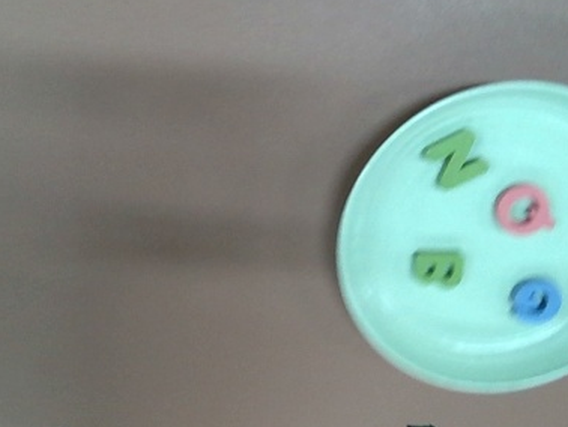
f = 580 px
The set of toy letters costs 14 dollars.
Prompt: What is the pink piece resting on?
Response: The pink piece is on a mint green plate.

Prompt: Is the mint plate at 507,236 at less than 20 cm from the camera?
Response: nope

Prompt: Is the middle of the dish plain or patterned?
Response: plain, no pattern

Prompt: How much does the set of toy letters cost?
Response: 14 dollars

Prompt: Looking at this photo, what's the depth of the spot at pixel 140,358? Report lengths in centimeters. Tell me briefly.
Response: Maybe 41.0 cm.

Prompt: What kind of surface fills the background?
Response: a plain brownish surface

